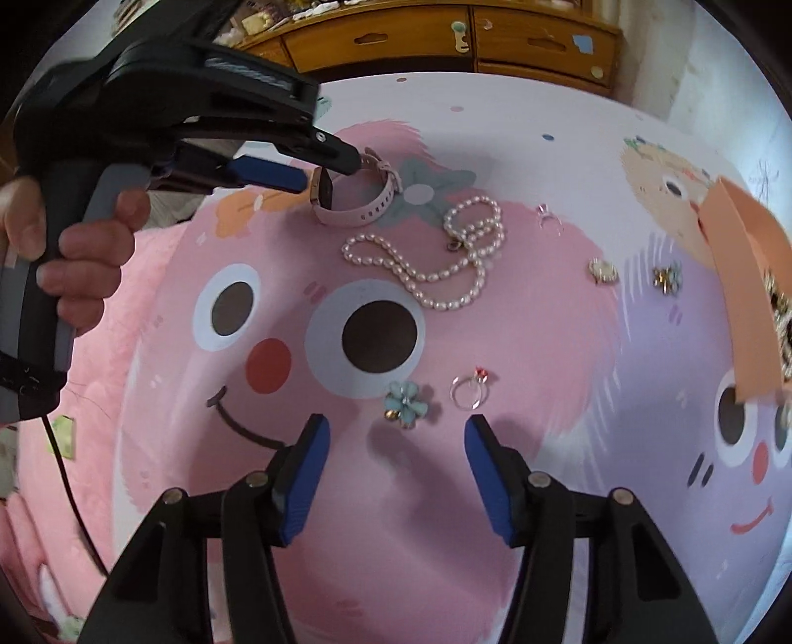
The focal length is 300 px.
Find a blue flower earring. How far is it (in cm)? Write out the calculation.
Pixel: (402, 407)
Endpoints: (406, 381), (406, 428)
Span in pixels = 428 - 381 = 47 px
Real span ~ 2.3 cm
Depth = focal length * real span / span in pixels = 300 * 2.3 / 47 = 14.7 cm
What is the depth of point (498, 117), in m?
0.209
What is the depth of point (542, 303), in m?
0.150
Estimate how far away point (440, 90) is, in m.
0.238
